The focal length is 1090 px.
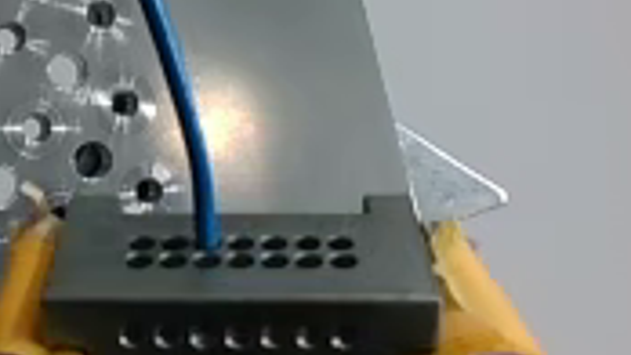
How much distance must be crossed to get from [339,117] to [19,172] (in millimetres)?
74

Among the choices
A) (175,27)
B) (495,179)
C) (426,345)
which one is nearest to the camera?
(426,345)

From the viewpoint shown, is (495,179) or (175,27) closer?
(175,27)

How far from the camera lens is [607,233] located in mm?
323

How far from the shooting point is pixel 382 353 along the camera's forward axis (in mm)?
115

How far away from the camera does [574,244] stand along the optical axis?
1.047 feet

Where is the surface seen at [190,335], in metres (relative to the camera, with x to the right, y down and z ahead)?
(-0.013, 0.016, 0.114)

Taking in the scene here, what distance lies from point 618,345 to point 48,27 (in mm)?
192

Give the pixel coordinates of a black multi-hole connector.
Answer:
(244, 277)

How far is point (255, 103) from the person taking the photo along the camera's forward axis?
0.24 metres

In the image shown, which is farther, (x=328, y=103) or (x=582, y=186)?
(x=582, y=186)

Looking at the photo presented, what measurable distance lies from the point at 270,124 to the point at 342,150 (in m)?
0.02

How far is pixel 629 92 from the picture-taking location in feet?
1.05

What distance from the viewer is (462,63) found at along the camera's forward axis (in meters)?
0.30

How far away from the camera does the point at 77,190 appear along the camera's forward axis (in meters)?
0.23

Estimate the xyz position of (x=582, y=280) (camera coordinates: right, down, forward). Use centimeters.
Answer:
(7.5, 2.9, 32.0)

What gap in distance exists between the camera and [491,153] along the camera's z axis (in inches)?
12.12

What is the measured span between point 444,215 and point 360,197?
0.111ft
